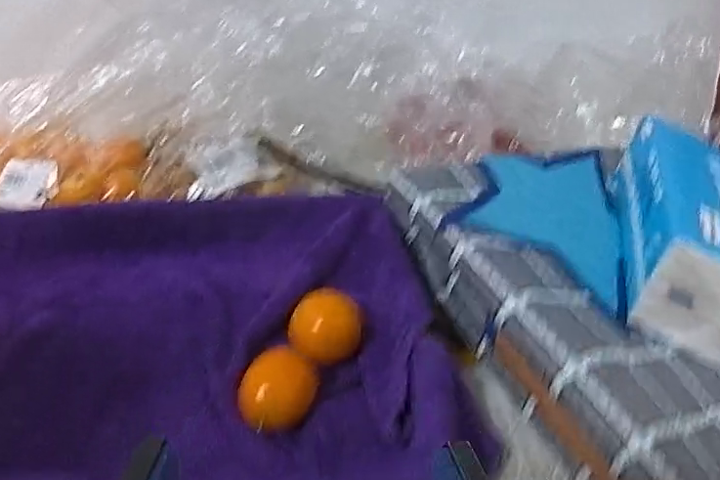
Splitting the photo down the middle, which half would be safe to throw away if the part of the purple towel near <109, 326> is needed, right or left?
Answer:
Right
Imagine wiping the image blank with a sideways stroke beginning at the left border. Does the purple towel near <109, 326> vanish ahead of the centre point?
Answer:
Yes
